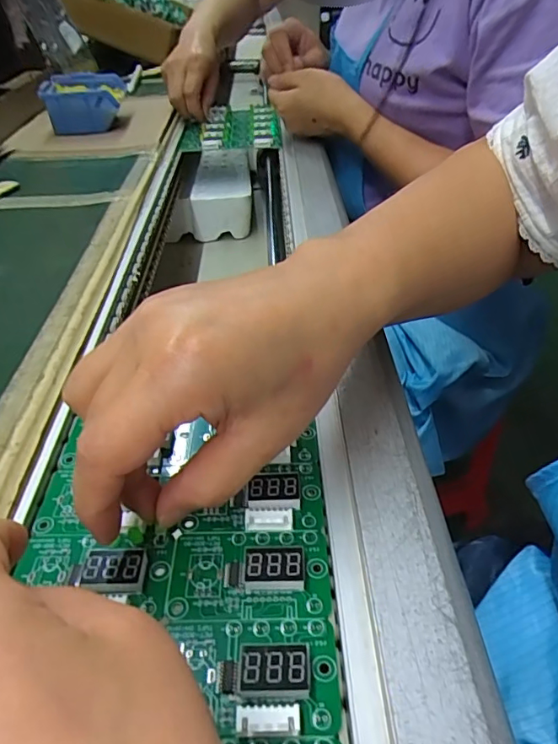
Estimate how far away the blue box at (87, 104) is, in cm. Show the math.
Endpoints: (38, 93), (126, 93)
Actual span ~ 11.9 cm
Span in the image = 126 - 38 = 88 px
Focal length ~ 510 px
Depth = focal length * actual span / span in the image = 510 * 11.9 / 88 = 69.0 cm
